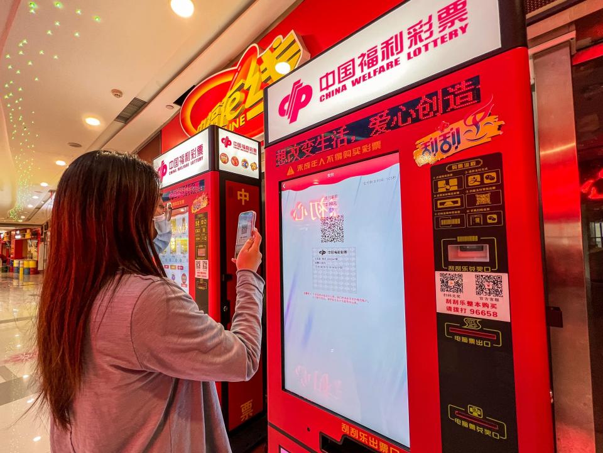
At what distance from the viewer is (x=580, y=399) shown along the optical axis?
98cm

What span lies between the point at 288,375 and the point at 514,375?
0.82m

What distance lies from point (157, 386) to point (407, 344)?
0.72m

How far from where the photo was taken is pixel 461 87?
84cm

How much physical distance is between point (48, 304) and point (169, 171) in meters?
1.82

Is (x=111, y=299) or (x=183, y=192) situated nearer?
(x=111, y=299)

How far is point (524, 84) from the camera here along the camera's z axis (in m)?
0.75

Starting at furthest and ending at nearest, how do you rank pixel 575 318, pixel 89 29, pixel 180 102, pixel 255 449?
1. pixel 180 102
2. pixel 89 29
3. pixel 255 449
4. pixel 575 318

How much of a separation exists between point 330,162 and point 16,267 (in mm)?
24578

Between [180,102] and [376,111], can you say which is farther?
[180,102]

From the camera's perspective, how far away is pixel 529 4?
1121mm

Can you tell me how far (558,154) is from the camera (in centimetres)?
102

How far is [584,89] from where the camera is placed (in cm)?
107

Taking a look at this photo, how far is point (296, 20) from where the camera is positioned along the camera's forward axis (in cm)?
241

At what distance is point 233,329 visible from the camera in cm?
98

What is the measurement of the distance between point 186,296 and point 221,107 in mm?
2745

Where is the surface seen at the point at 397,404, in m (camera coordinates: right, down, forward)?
(0.30, 0.55, 0.96)

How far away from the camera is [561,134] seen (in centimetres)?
103

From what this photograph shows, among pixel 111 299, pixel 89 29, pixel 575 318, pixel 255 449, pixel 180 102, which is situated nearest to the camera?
pixel 111 299

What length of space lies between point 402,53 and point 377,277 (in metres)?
0.72

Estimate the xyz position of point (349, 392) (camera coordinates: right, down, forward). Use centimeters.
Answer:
(17, 59, 109)

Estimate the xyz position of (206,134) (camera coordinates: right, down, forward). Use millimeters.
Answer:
(-649, -628, 2104)

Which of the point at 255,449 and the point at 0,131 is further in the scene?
the point at 0,131
